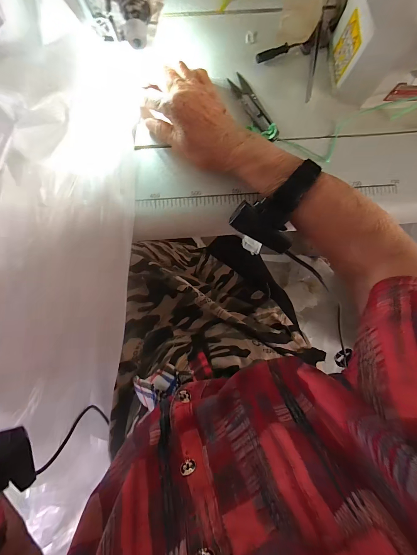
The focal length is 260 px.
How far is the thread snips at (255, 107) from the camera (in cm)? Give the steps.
Edge pixels: (230, 79), (270, 141)
Real span ≈ 9.2 cm
Apparent span = √((270 − 230)² + (141 − 79)²) = 74 px
Depth = focal length × real span ÷ apparent span = 260 × 9.2 ÷ 74 = 32.3 cm
